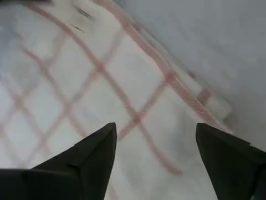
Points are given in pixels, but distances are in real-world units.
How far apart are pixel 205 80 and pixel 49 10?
0.597ft

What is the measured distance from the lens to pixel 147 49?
5.90 inches

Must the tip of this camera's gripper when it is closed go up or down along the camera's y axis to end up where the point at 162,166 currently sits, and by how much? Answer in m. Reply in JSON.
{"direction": "down", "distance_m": 0.033}

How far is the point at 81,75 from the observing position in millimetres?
177

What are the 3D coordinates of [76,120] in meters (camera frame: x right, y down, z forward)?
(-0.055, 0.020, 0.178)

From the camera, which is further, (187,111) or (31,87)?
(31,87)

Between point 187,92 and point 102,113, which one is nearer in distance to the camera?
point 187,92

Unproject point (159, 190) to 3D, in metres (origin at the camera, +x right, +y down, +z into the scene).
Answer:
(0.022, 0.073, 0.142)

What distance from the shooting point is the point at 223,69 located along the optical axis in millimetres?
125

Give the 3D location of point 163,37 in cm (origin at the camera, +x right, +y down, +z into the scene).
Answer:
(2.5, -5.1, 14.8)

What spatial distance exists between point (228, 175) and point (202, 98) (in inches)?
2.51

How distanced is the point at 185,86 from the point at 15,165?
210 mm

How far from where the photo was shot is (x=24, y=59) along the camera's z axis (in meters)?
0.214

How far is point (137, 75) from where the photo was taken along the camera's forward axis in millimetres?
153

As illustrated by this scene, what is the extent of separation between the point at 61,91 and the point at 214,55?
0.147m

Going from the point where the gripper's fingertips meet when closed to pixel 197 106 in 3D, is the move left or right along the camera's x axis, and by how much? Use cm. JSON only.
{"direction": "right", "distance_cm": 3.2}

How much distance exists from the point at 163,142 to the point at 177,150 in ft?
0.041

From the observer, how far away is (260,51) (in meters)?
0.114

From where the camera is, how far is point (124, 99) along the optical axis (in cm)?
15.7

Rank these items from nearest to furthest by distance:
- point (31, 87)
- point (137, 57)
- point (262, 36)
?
point (262, 36), point (137, 57), point (31, 87)

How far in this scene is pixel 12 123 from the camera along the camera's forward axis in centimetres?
21.9

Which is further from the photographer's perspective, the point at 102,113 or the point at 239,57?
the point at 102,113

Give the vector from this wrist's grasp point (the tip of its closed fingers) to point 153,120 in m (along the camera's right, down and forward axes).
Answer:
(0.001, -0.004, 0.037)

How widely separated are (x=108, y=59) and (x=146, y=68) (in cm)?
3.8

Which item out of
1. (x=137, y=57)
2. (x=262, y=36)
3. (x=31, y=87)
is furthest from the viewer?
(x=31, y=87)

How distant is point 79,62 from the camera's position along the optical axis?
179mm

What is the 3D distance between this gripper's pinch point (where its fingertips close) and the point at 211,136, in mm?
31
